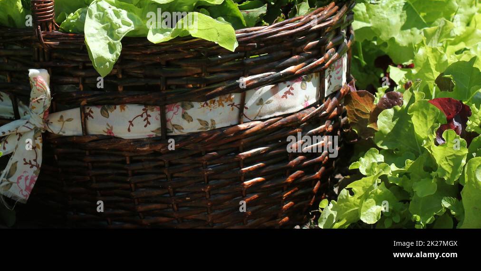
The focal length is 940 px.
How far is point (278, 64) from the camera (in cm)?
92.0
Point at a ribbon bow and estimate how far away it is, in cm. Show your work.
Location: (27, 140)
Edge pixels: (11, 198), (46, 71)
Apparent size = √((46 - 11)² + (198 - 71)²) = 132 px
Physical size ≈ 13.3 cm
Distance from the camera = focal length · physical size / apparent size = 940 · 13.3 / 132 = 94.7 cm
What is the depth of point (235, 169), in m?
0.94
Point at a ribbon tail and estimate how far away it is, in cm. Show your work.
Location: (22, 167)
Edge pixels: (11, 198), (36, 128)
Apparent size = √((36 - 11)² + (198 - 128)²) = 74 px
Physical size ≈ 7.6 cm
Distance from the camera = focal length · physical size / apparent size = 940 · 7.6 / 74 = 96.5 cm
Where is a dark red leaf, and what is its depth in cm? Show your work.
Location: (452, 115)
Edge pixels: (444, 142), (452, 99)
Apparent size = √((452 - 444)² + (142 - 99)²) = 44 px
Physical size ≈ 4.5 cm
Distance from the camera = focal length · physical size / apparent size = 940 · 4.5 / 44 = 96.1 cm
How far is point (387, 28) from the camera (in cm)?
109.5
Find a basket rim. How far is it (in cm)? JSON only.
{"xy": [141, 42], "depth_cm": 88.8}
